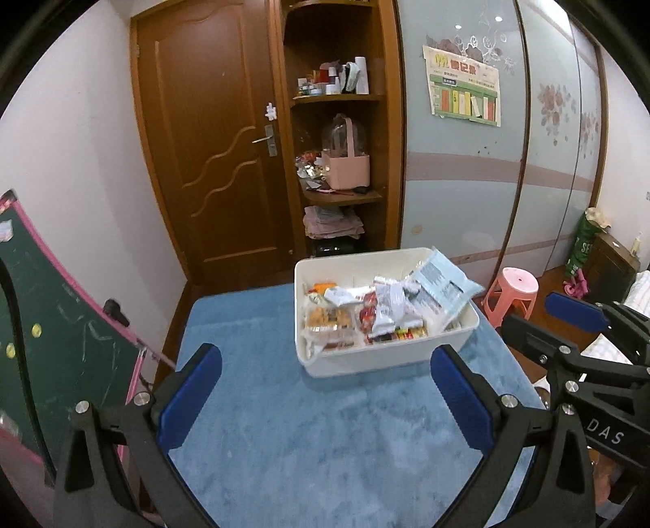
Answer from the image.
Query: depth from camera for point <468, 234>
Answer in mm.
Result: 1097 millimeters
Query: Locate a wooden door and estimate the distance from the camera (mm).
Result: <211, 163>, 1261 millimeters
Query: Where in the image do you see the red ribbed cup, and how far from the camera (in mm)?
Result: No red ribbed cup in view
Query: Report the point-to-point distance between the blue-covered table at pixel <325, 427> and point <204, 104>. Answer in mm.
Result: 1542 millimeters
